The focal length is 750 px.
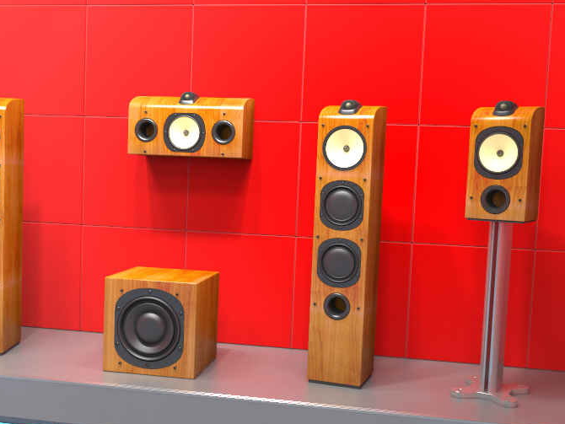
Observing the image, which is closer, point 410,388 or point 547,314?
point 410,388

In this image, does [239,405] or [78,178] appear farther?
[78,178]

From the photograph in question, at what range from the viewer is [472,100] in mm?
3144

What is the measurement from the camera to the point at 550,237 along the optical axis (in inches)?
123

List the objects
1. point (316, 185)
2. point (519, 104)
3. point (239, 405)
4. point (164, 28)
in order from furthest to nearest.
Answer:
1. point (164, 28)
2. point (519, 104)
3. point (316, 185)
4. point (239, 405)

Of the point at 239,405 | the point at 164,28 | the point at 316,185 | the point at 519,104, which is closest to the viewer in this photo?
the point at 239,405

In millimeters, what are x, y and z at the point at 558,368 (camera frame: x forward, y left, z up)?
(3138, -1147, -653)

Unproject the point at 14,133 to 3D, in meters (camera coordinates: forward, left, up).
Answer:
(3.02, 1.09, 0.32)

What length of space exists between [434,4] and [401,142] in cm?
58

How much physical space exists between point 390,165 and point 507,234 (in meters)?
0.69

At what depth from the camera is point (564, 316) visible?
3.13 meters

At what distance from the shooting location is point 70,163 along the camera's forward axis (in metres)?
3.43

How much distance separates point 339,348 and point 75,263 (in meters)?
1.40

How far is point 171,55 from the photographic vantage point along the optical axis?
131 inches

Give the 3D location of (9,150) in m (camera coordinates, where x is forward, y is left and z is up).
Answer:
(2.96, 1.09, 0.25)

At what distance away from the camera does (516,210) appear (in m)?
2.58

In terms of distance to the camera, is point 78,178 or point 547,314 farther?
point 78,178

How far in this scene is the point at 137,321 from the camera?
2.78 m

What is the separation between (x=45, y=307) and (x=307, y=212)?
1325 millimetres

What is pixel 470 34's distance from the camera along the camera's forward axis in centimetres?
314

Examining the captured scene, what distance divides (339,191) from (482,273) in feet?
2.77

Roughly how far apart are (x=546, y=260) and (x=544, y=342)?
34 centimetres

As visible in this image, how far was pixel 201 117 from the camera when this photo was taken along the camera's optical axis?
10.1 feet
